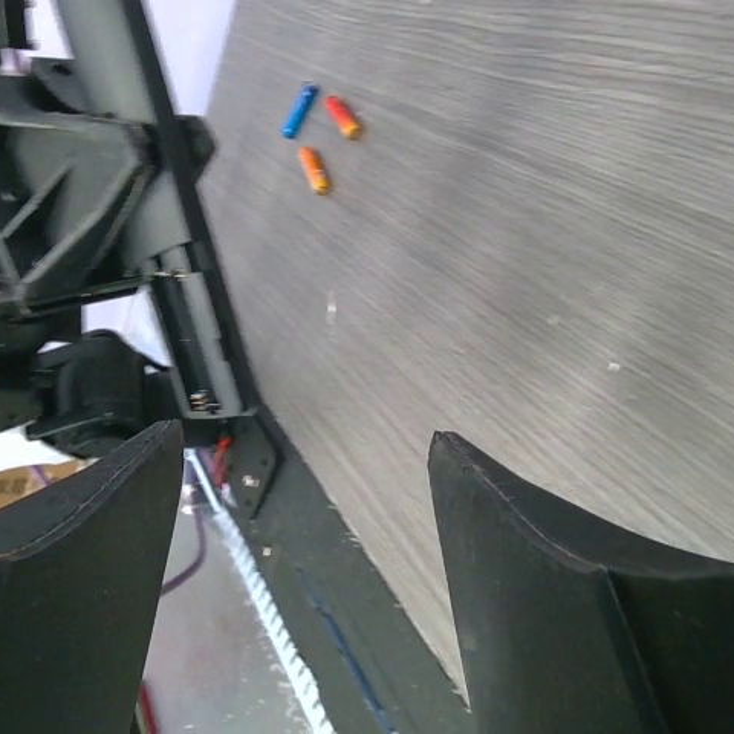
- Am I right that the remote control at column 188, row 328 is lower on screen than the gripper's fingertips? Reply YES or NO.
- NO
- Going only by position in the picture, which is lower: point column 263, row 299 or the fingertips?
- the fingertips
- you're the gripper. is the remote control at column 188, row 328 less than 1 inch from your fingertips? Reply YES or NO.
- NO
